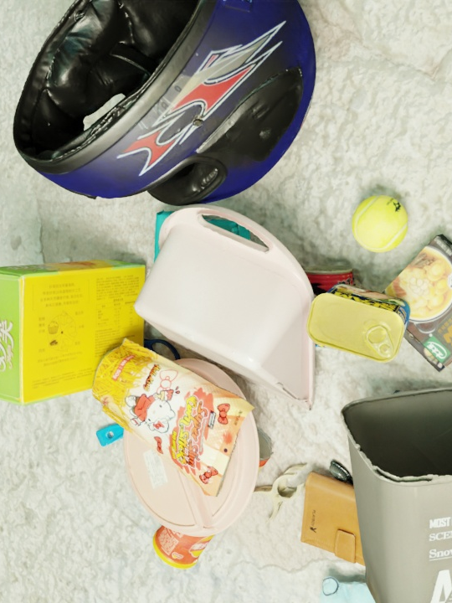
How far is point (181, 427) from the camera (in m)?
0.91
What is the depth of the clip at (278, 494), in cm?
101.1
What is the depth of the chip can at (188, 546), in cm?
102.8
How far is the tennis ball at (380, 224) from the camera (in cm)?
88.0
